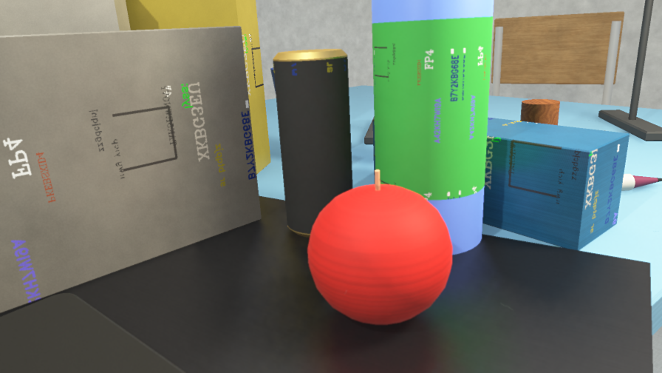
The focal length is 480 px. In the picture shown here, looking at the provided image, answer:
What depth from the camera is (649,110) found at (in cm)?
76.1

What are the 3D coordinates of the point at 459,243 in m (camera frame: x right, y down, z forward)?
(0.086, 0.038, 0.320)

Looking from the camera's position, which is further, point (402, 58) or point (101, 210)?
point (101, 210)

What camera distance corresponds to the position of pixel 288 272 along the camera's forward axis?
1.014 ft

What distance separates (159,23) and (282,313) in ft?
1.161

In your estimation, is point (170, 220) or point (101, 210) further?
point (170, 220)

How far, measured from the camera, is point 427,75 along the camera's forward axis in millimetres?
284

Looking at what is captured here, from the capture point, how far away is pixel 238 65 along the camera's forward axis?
356 millimetres

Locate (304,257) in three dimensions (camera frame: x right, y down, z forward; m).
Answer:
(-0.018, 0.049, 0.329)

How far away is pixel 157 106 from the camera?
0.320 metres

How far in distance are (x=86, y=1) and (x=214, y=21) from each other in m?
0.113

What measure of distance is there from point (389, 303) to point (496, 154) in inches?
6.90

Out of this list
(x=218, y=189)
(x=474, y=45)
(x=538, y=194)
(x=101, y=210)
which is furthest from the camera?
(x=218, y=189)

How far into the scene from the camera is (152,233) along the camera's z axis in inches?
13.19

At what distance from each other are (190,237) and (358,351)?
0.178 metres

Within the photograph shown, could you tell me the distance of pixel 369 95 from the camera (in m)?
1.107

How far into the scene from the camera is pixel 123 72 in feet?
0.987

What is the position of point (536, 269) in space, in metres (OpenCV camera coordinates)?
(0.127, 0.051, 0.297)

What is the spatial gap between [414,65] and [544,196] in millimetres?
131

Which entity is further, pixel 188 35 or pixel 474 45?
pixel 188 35

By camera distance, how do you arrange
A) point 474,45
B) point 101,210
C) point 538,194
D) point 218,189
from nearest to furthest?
point 474,45 < point 101,210 < point 538,194 < point 218,189

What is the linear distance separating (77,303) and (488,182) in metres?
0.285

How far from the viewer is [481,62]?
29.0 centimetres
